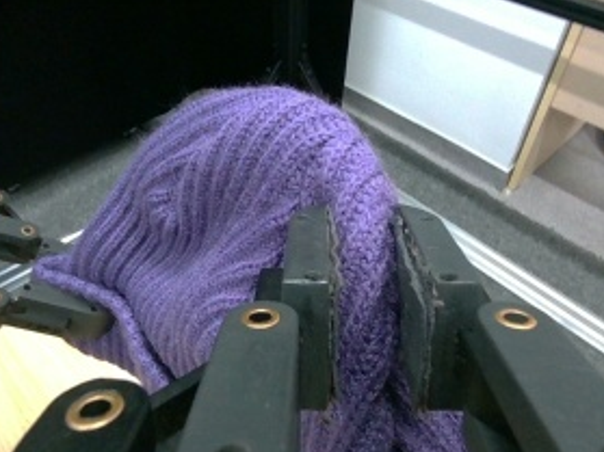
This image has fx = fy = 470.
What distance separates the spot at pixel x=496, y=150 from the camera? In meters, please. I'd estimate 1.44m.
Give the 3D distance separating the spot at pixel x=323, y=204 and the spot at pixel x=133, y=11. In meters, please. It comes to 1.55m.
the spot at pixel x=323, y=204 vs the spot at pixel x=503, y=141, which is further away The spot at pixel x=503, y=141 is the farther one.
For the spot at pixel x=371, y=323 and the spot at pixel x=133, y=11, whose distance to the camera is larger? The spot at pixel x=133, y=11 is the more distant one.
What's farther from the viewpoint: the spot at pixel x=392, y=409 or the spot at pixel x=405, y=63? The spot at pixel x=405, y=63 lies farther out.
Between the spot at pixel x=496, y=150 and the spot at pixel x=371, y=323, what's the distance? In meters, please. It comes to 1.50m.
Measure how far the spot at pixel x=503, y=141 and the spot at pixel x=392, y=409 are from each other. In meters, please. 1.47m
